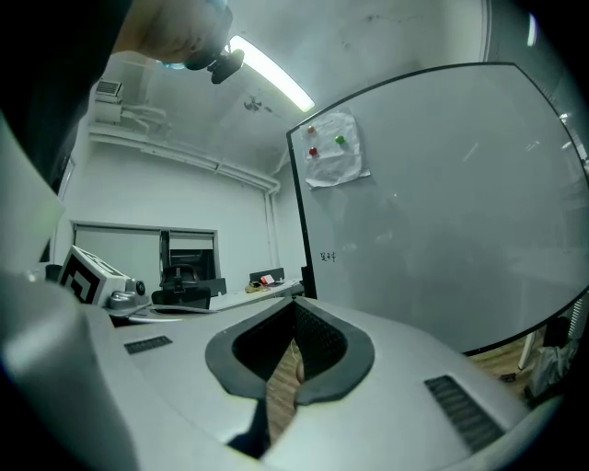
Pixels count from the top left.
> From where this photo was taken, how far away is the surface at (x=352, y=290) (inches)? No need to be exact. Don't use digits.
Fourteen inches
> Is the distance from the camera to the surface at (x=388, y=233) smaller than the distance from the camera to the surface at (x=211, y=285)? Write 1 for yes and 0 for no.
1
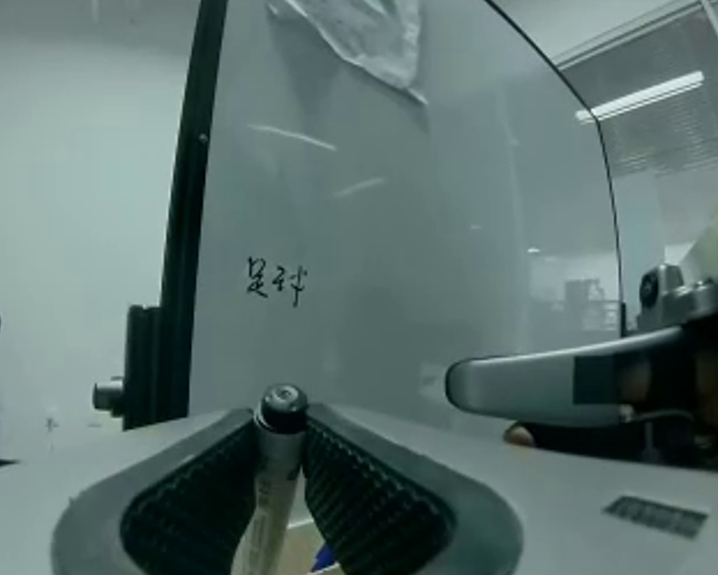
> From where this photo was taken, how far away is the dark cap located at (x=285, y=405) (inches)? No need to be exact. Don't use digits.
Four inches
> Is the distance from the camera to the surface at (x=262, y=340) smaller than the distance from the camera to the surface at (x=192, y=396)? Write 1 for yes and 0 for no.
0
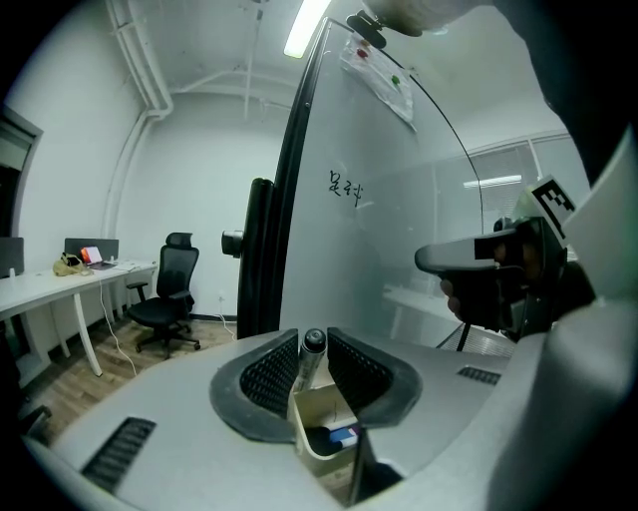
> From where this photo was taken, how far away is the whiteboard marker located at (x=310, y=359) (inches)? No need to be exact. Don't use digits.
Four inches
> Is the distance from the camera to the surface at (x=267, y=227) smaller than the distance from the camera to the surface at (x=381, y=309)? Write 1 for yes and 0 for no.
1
